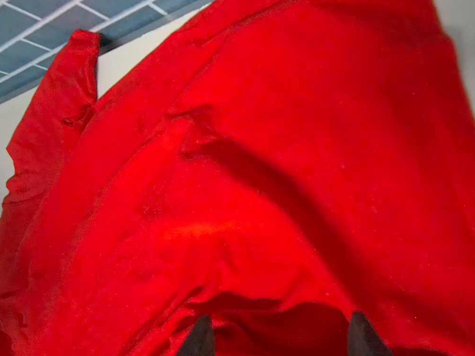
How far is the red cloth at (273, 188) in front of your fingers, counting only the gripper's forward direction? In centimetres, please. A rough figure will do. roughly 13cm
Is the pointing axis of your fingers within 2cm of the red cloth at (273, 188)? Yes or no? no
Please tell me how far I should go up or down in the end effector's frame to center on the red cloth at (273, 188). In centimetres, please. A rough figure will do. 4cm down
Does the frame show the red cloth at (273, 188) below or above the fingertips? above
